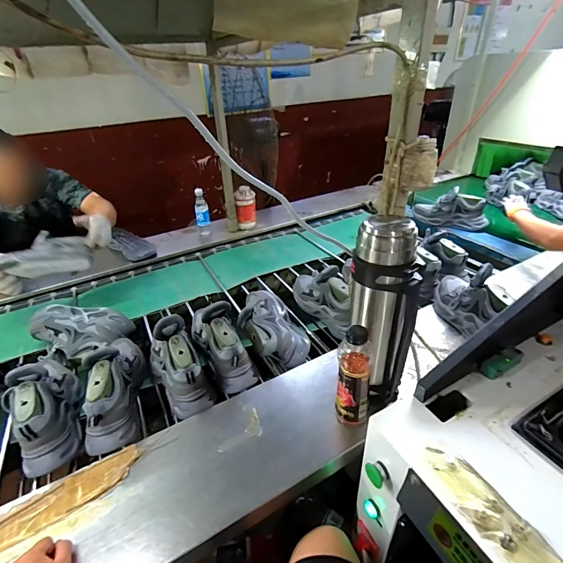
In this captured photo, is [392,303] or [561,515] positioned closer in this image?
[561,515]

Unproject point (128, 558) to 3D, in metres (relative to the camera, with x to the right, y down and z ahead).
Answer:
(-0.236, 0.428, 0.514)

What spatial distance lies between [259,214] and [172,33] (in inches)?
29.73

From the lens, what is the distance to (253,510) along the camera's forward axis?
0.575 m

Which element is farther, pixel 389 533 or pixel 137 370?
pixel 137 370

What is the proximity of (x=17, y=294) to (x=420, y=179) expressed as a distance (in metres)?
1.219

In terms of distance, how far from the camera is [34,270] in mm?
1017

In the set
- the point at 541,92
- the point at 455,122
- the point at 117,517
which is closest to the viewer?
the point at 117,517

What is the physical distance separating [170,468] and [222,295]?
0.636 m

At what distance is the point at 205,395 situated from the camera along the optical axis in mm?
758

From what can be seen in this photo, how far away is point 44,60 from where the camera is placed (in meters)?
1.034

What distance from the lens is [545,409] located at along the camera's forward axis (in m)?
0.529

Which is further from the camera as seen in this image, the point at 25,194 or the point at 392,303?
the point at 25,194

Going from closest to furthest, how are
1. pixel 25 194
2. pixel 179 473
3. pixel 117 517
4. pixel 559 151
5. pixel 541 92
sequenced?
pixel 559 151
pixel 117 517
pixel 179 473
pixel 25 194
pixel 541 92

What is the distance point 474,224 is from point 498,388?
106.9 cm

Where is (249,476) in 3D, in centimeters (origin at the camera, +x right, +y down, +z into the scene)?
(-5.9, 36.1, 61.6)

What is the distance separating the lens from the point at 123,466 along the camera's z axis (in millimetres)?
635

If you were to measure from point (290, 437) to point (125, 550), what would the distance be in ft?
1.077

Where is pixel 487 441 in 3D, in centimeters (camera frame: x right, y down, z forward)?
(30.8, 24.0, 49.7)

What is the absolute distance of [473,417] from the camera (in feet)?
1.768

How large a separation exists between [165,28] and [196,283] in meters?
0.853

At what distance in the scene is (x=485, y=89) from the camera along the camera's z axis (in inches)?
73.21

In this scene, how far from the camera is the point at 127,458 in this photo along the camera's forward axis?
0.647 m
